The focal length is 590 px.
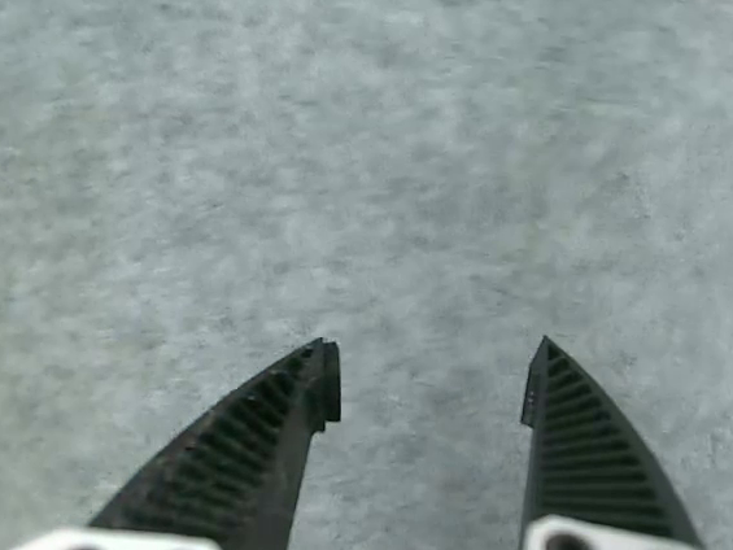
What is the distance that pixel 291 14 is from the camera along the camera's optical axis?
0.621ft

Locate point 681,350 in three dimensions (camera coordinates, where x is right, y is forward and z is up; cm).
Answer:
(11.1, 20.7, -2.7)

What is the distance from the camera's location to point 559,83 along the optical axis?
20.2 cm

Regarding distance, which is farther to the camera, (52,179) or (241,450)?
(52,179)

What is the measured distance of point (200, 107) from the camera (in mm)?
185

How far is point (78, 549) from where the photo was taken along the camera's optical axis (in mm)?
75

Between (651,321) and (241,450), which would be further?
(651,321)

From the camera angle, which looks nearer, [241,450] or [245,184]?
[241,450]

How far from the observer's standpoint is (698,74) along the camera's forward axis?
21.0 cm

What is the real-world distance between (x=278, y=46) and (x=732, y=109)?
162 mm

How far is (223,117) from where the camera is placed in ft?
0.609

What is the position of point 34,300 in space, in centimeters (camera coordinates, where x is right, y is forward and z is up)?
(-9.8, 17.7, -0.8)

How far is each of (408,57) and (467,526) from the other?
156 millimetres

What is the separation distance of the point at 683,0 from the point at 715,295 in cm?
10.6

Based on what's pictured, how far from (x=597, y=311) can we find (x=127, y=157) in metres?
0.162

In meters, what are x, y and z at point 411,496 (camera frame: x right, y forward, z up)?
(0.015, 0.192, -0.072)

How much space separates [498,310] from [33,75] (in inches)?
6.38

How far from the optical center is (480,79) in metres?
0.198

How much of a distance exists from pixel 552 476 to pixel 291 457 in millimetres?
45

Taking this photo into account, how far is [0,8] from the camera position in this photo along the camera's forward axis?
177 mm

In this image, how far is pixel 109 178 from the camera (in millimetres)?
181
